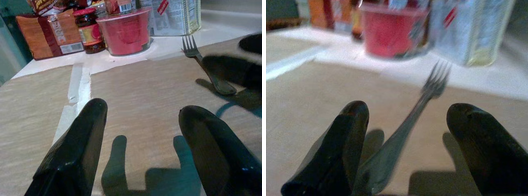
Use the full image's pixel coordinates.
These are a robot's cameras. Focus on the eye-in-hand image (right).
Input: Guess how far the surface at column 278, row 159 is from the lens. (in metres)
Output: approximately 0.110 m
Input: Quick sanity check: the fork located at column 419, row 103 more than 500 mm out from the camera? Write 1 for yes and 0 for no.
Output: 0
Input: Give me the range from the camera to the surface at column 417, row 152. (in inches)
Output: approximately 5.0 in
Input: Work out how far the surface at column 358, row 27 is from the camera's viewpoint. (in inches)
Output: approximately 14.9 in
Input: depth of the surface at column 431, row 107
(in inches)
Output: approximately 7.0 in
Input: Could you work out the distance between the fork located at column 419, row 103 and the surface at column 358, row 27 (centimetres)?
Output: approximately 28.2 cm
